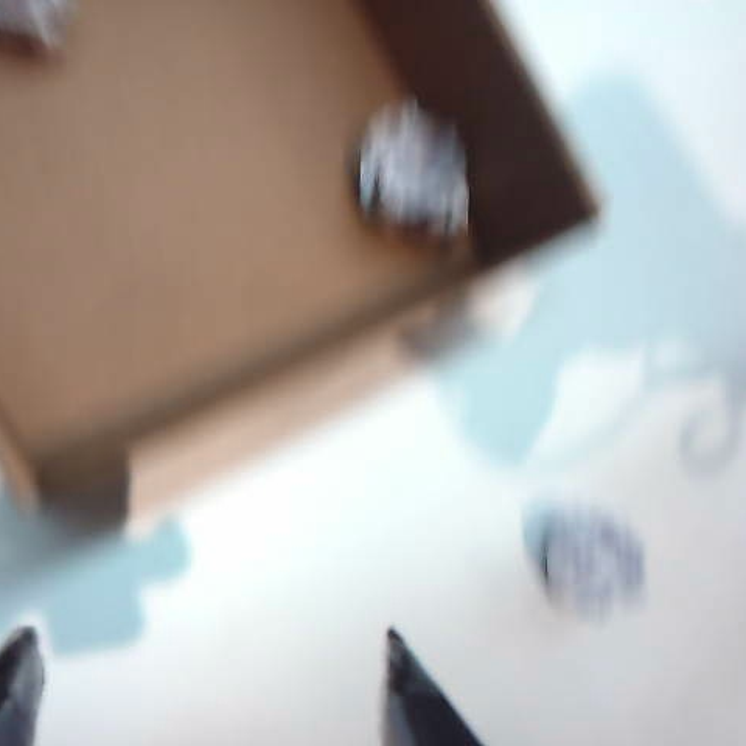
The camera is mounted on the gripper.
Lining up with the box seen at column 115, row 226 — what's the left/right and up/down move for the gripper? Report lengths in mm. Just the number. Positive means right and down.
(-49, -6)
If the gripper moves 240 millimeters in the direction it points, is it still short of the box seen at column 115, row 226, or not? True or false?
False.
